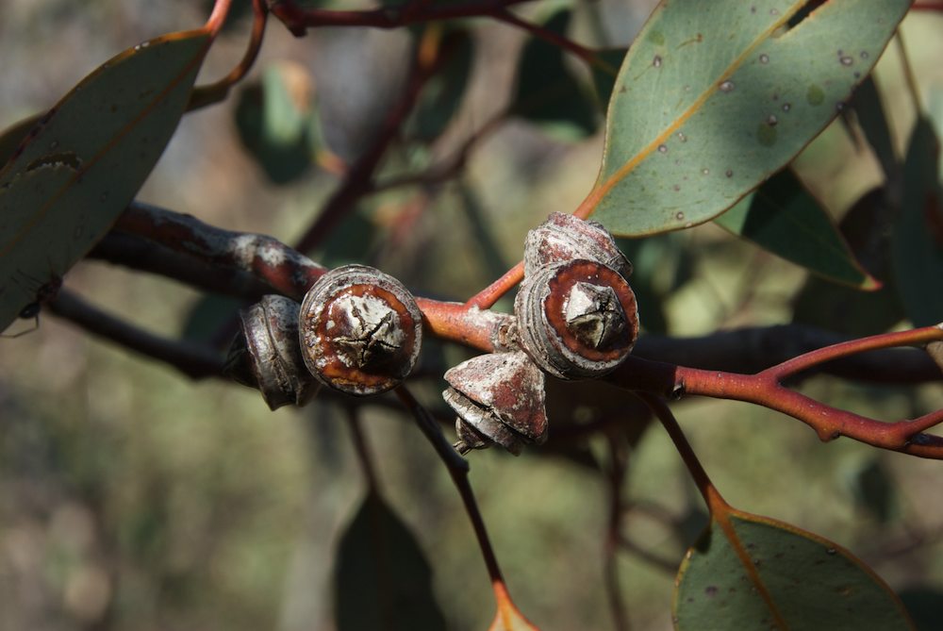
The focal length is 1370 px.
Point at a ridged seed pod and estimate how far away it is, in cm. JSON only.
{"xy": [577, 318], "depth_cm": 14.2}
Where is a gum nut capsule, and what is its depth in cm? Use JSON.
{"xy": [359, 330], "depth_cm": 14.6}
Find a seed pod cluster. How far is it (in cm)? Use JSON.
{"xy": [549, 334], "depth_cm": 14.4}
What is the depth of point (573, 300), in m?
0.143
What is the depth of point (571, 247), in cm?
15.2
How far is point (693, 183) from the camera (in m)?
0.182
